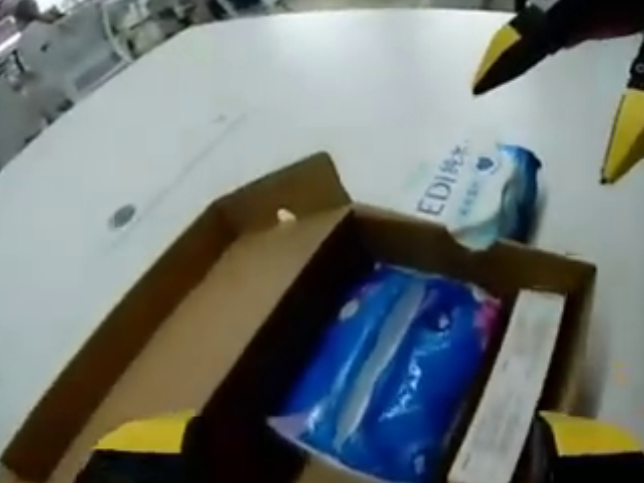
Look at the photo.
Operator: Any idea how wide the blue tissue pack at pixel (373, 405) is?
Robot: 0.090 m.
